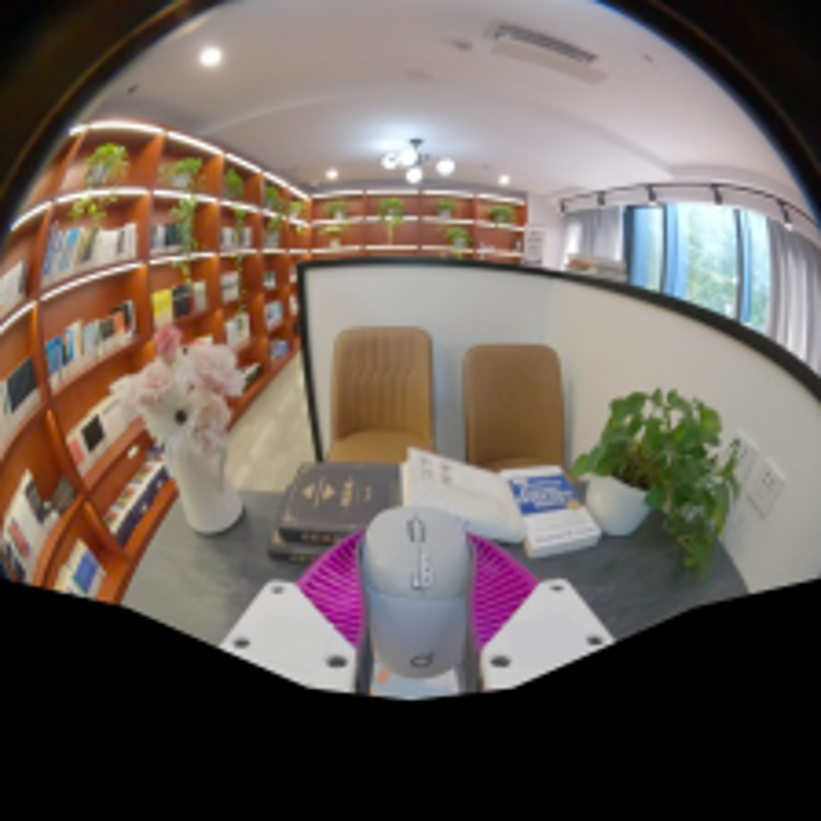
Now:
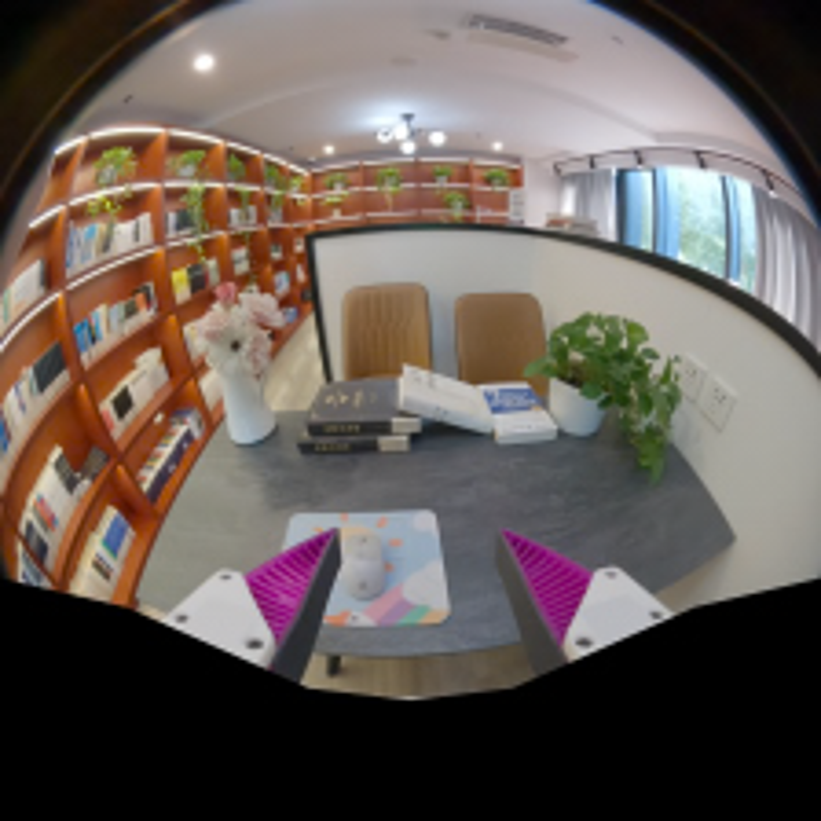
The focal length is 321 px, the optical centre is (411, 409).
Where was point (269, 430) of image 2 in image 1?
[234, 517]
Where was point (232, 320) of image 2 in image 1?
[175, 383]
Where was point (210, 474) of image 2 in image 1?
[164, 567]
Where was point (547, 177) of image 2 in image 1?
[553, 214]
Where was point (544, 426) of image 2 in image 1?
[585, 531]
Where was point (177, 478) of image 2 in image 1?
[149, 522]
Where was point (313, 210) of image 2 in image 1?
[311, 238]
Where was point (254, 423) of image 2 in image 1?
[214, 508]
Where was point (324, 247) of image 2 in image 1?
[317, 280]
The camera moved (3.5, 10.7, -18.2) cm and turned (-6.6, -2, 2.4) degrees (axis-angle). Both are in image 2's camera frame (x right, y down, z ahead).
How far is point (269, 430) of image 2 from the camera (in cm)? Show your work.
Match in image 1: (234, 517)
Lens distortion: too large to triangulate
Depth by eye ≈ 71.5 cm
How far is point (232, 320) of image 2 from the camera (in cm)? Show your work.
Match in image 1: (175, 383)
Lens distortion: too large to triangulate
Depth by eye ≈ 52.7 cm
